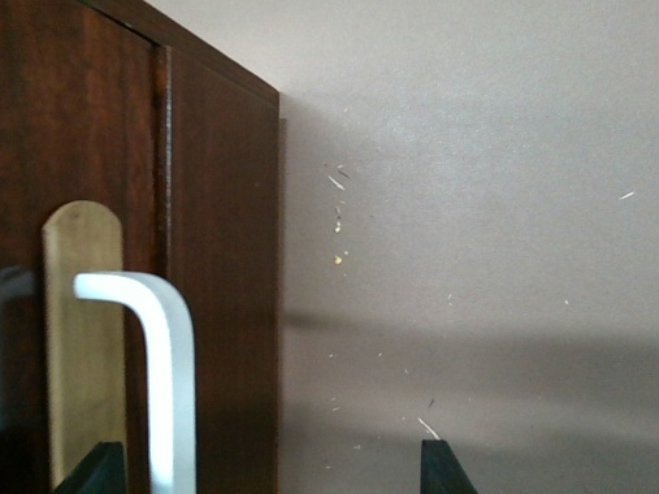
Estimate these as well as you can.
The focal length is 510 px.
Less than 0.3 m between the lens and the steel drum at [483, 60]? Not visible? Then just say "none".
none
What's the camera's distance to the handle at [165, 406] (metres)? Not visible? Then just say "none".
0.13 m.
